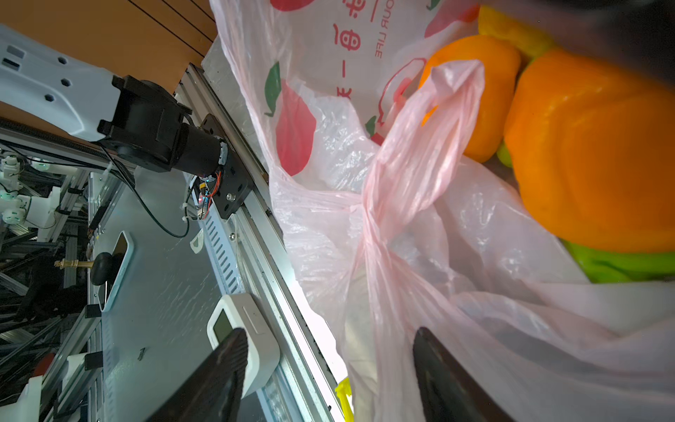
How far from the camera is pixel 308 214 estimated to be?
13.5 centimetres

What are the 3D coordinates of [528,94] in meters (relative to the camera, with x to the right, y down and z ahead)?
(0.106, -0.055, 0.126)

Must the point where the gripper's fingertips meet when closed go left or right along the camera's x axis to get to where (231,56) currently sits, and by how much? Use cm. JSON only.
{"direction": "left", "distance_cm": 5.1}

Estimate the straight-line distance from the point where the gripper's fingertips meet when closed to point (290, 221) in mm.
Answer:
65

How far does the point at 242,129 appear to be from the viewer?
1.231 ft

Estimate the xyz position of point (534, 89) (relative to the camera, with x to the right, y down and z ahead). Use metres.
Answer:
(0.107, -0.056, 0.124)

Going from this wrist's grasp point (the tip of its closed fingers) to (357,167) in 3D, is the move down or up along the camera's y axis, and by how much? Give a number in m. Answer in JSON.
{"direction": "up", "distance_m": 0.071}

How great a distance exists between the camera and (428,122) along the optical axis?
108 millimetres

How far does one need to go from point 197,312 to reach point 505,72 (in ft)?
1.35

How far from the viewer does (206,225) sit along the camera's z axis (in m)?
0.37

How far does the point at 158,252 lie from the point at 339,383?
407mm

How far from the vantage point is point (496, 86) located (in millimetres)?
133

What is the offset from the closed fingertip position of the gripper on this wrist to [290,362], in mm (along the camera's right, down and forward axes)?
(-38, 98, 143)

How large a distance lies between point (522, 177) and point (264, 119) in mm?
147

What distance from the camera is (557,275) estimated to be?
0.433 ft

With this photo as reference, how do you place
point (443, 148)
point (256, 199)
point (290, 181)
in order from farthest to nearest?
point (256, 199) → point (290, 181) → point (443, 148)

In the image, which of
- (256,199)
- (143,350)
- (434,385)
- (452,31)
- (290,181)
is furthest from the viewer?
(143,350)

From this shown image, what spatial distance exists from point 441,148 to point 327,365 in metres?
0.20

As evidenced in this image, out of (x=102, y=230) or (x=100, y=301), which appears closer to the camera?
(x=100, y=301)

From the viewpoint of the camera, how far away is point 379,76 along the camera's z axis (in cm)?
18.4

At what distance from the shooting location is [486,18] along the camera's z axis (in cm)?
15.3

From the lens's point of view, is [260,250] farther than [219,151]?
No

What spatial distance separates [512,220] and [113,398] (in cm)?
64.5

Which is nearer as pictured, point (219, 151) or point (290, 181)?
point (290, 181)

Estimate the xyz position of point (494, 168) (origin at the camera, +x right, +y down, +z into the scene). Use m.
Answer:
(0.113, -0.023, 0.162)

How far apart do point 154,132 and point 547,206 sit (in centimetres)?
35.7

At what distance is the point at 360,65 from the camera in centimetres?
17.5
